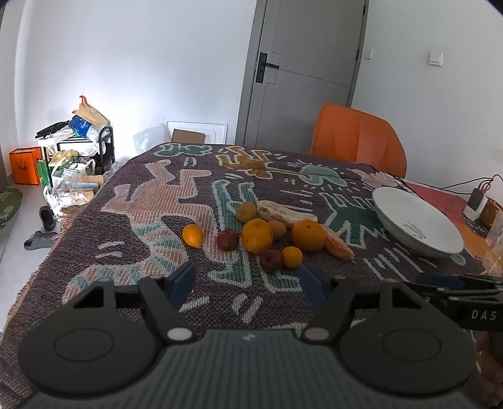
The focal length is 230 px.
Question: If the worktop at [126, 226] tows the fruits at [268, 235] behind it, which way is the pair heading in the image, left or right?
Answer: left

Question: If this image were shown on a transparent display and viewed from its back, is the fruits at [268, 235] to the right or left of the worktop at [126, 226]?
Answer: left

